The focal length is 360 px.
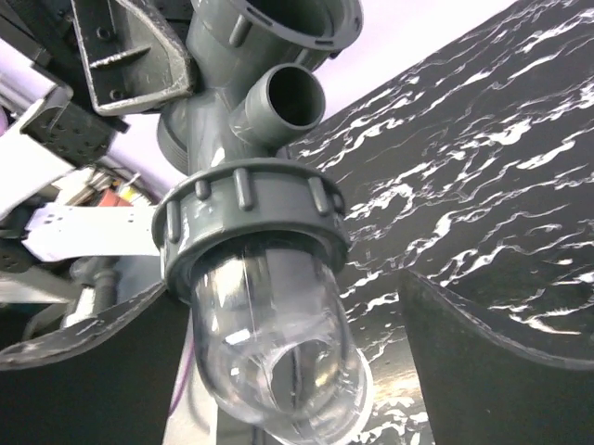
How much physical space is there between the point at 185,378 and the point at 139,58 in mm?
477

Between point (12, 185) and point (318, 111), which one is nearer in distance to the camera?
point (318, 111)

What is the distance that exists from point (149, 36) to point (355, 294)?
34.8 centimetres

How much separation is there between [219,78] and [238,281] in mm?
85

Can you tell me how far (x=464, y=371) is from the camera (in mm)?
87

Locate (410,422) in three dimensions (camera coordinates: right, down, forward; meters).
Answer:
(0.101, 0.180, 0.330)

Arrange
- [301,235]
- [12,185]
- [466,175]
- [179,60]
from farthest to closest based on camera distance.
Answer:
[466,175]
[12,185]
[179,60]
[301,235]

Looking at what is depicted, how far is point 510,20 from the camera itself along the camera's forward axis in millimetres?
523

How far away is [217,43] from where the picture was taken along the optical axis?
132mm

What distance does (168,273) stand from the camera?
0.11 meters

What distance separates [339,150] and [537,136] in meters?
0.28

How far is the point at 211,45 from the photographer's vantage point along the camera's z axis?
0.14 m

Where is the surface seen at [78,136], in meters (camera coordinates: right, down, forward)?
(-0.191, -0.077, 0.309)

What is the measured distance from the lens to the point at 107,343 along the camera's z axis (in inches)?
3.15

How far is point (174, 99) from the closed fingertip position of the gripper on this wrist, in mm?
95

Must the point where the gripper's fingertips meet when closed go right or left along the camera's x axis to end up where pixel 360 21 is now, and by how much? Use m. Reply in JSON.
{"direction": "right", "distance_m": 0.025}

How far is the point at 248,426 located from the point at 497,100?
506 mm

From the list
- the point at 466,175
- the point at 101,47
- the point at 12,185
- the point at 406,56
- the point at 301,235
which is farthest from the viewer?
the point at 406,56

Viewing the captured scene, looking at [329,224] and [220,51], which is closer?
[329,224]

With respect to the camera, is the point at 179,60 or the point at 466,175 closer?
the point at 179,60

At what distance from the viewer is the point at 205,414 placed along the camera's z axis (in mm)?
471

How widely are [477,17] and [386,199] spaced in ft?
1.15

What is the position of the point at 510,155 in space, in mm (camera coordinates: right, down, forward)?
(240, -82, 413)

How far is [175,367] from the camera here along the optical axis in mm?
121

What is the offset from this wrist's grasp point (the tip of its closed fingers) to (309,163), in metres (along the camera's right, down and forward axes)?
(0.017, -0.126, 0.470)

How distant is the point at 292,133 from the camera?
11.5 cm

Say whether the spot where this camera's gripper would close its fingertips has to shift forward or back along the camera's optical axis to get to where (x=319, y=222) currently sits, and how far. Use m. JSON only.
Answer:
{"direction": "back", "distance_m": 0.041}
